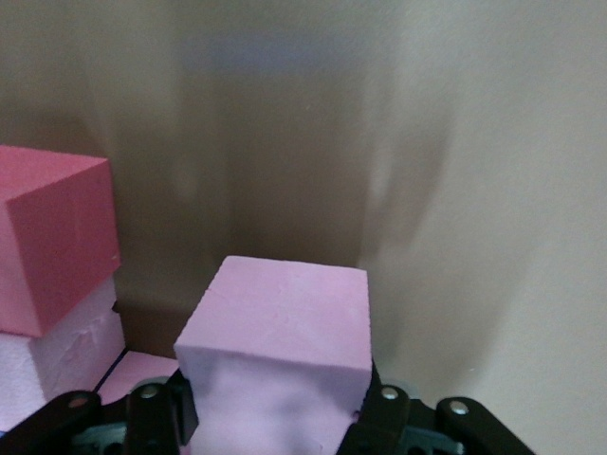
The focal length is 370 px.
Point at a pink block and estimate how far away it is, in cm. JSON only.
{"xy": [58, 222], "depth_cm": 14.7}
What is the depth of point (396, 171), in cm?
16.4
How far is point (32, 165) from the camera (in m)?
0.15
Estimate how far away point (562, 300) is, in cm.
18.4
